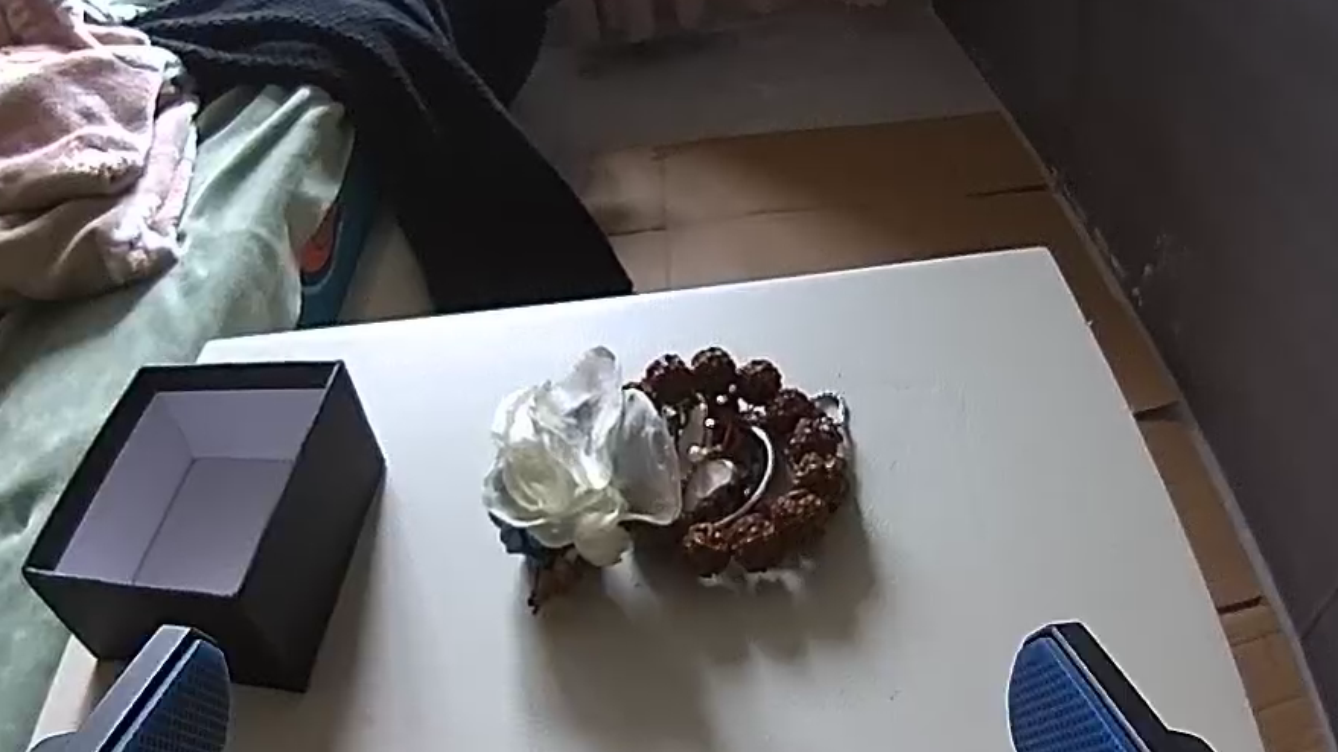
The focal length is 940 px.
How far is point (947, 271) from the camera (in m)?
0.423
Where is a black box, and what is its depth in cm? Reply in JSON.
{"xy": [216, 504], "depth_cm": 38.5}
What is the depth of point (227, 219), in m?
0.602
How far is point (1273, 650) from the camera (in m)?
0.655
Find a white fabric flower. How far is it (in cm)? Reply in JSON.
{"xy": [580, 449], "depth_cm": 31.9}
